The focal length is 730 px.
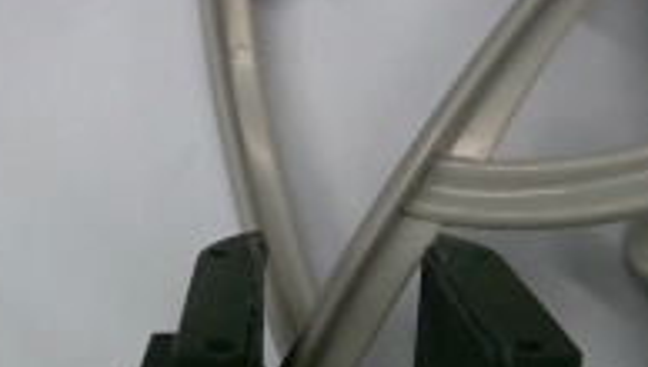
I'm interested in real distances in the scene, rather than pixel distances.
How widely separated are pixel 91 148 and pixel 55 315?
0.117 ft

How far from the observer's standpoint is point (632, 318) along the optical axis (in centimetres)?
11.8

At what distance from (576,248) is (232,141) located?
63 mm

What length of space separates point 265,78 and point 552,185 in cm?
7.2

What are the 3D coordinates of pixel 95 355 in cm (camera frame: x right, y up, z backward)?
(-4.6, -3.4, -13.9)

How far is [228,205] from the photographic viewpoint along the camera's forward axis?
0.141m

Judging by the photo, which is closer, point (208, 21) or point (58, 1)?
point (208, 21)

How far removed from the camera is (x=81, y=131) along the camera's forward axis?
15.3 centimetres

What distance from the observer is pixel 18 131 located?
157mm

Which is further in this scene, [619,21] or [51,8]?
[51,8]

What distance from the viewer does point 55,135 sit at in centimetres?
15.4

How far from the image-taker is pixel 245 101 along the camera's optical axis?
13.7 cm

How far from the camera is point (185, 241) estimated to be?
0.462 ft

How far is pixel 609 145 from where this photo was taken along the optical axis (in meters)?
0.127

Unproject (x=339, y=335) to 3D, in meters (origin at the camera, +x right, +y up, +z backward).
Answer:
(0.002, -0.020, -0.093)

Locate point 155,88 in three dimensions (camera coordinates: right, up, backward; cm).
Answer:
(-3.5, 2.0, -15.1)

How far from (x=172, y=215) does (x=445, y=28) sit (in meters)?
0.063

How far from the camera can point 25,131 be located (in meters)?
0.156

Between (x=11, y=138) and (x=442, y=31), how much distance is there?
9.4 cm
